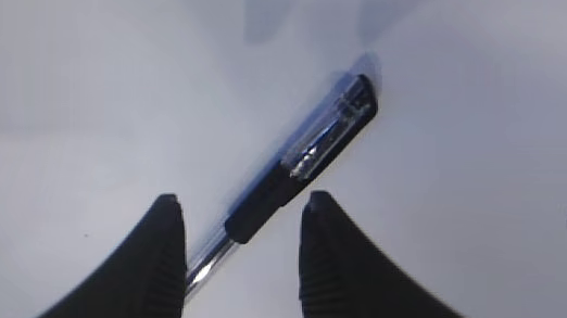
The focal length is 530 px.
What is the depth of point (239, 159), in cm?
17.4
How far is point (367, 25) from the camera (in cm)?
15.6
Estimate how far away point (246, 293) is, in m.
0.195
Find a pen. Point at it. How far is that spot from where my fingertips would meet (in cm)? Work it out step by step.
Where the fingertips would meet: pixel (240, 207), depth ≈ 12.1 cm
Pen: pixel (302, 161), depth ≈ 16.5 cm
Ahead = object depth - fingertip depth = 16.5 - 12.1 = 4.4 cm
Right of the fingertips ≈ 1.9 cm
Down from the fingertips ≈ -0.5 cm
Distance = √(ahead² + right² + down²) = √(4.4² + 1.9² + (-0.5)²) = 4.8 cm
